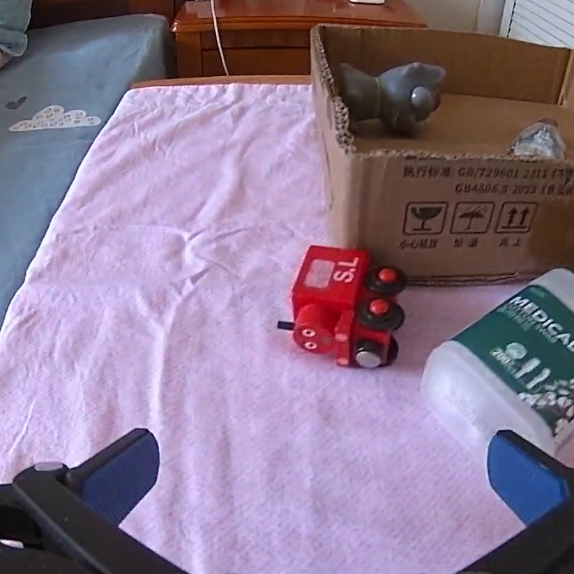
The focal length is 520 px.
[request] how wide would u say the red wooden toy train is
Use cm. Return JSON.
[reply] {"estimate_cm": 5.0}
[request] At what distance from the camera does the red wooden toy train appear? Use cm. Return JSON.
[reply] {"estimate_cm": 22.3}
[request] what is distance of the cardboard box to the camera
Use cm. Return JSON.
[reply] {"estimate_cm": 23.2}
